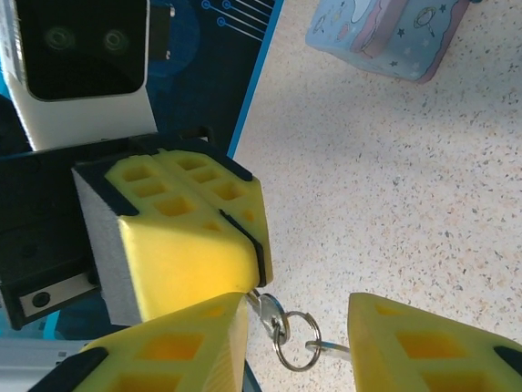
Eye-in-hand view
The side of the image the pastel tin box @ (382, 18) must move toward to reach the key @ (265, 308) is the left.
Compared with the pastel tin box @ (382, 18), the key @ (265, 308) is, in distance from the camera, closer.
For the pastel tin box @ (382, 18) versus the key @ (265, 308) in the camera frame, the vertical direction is up.
